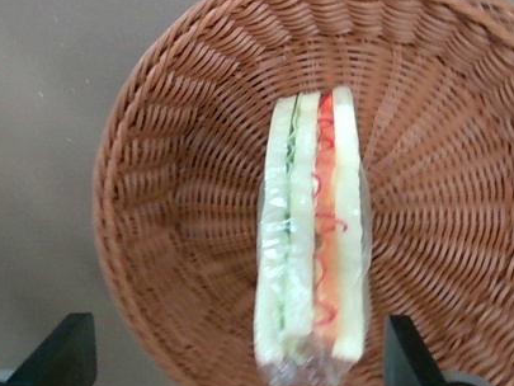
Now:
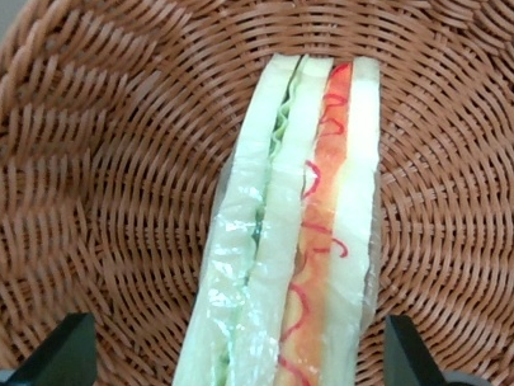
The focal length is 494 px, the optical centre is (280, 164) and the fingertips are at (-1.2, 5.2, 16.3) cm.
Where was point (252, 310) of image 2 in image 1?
[291, 274]
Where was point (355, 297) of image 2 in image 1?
[356, 254]
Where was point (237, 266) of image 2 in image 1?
[278, 250]
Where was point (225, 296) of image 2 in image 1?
[274, 270]
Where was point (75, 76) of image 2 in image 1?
[151, 148]
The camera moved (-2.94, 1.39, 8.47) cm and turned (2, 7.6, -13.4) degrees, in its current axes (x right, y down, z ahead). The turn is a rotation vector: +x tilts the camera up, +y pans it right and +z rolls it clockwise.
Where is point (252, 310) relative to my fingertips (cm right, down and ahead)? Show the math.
Same point in image 1: (291, 274)
Lens distortion: small
With the camera's turn undone = (291, 274) rotated by (-2, -7.6, 13.4) degrees = (197, 285)
Shift in x = 197 − 252 = -55 px
Pixels from centre = 197 − 280 = -83 px
Depth = (focal length × move right − pixels from centre × move ahead) / shift = (494 × (-2.94) − (-83) × 8.47) / (-55) = (-1452.36 − (-703.01)) / (-55) = -749.35 / (-55) = 13.6 cm
Right of the camera = (x − centre x) × depth / focal length = (252 − 280) × 13.6 / 494 = -0.8 cm
Down from the camera = (y − centre y) × depth / focal length = (310 − 164) × 13.6 / 494 = 4.0 cm
From the fingertips = (right, down, depth) − fingertips = (-0.8, 4.0, 13.6) − (-1.2, 5.2, 16.3) = (0.4, -1.2, -2.7) cm
Between the fingers? maybe
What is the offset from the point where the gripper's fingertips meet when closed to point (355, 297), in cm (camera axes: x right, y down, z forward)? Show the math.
Same point in image 1: (356, 254)
Lens distortion: small
With the camera's turn undone = (356, 254) rotated by (-2, -7.6, 13.4) degrees = (266, 279)
Shift in x = 266 − 355 = -89 px
Pixels from centre = 266 − 280 = -14 px
Depth = (focal length × move right − pixels from centre × move ahead) / shift = (494 × (-2.94) − (-14) × 8.47) / (-89) = (-1452.36 − (-118.58)) / (-89) = -1333.78 / (-89) = 15.0 cm
Right of the camera = (x − centre x) × depth / focal length = (355 − 280) × 15.0 / 494 = 2.3 cm
Down from the camera = (y − centre y) × depth / focal length = (297 − 164) × 15.0 / 494 = 4.0 cm
From the fingertips = (right, down, depth) − fingertips = (2.3, 4.0, 15.0) − (-1.2, 5.2, 16.3) = (3.5, -1.2, -1.3) cm
Between the fingers? maybe
